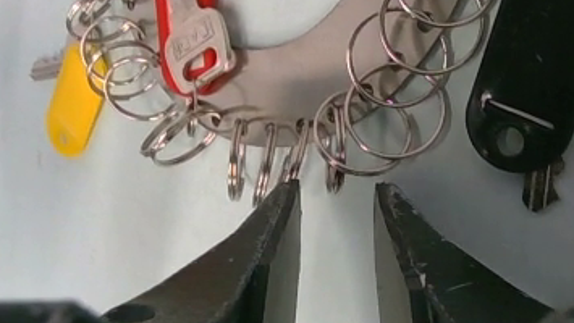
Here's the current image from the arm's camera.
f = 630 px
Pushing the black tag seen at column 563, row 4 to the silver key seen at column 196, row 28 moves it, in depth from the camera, farther
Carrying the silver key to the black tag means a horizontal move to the right in the frame.
